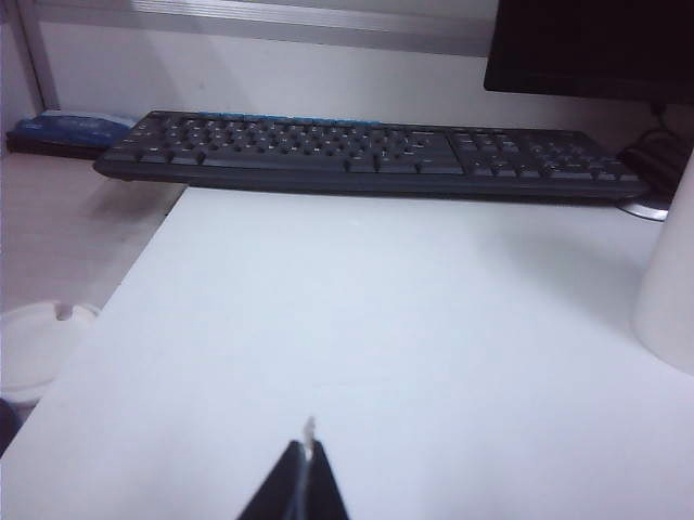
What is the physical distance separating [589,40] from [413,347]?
0.287 m

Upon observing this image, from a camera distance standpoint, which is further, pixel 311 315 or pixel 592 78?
pixel 592 78

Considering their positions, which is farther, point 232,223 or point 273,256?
point 232,223

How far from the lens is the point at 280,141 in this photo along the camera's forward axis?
416 millimetres

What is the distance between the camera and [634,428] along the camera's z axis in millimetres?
221

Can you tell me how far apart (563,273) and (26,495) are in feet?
0.992

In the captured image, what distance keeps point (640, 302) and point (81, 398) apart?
0.930ft

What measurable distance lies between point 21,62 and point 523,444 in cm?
61.8

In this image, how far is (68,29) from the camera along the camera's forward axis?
1.730ft

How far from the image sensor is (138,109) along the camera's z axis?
1.877ft

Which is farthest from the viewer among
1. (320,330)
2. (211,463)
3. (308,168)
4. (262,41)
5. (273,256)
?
(262,41)

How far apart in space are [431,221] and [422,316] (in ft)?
0.376

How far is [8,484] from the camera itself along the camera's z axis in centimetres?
17.5

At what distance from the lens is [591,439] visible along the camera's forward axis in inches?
8.41

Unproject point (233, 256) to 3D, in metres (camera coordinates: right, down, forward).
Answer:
(-0.077, -0.003, 0.310)

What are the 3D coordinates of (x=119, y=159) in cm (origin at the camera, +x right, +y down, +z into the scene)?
(-17.5, -7.5, 36.7)

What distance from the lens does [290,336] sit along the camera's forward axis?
0.832ft

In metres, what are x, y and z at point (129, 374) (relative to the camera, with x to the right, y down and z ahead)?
(-0.103, 0.051, 0.225)

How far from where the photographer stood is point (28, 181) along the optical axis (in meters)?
0.438

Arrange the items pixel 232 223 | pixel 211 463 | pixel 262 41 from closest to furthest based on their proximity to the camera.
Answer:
pixel 211 463 < pixel 232 223 < pixel 262 41

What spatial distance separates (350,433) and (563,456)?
0.089 meters

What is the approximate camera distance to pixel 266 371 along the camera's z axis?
0.763 feet

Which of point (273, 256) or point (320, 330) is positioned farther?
point (273, 256)
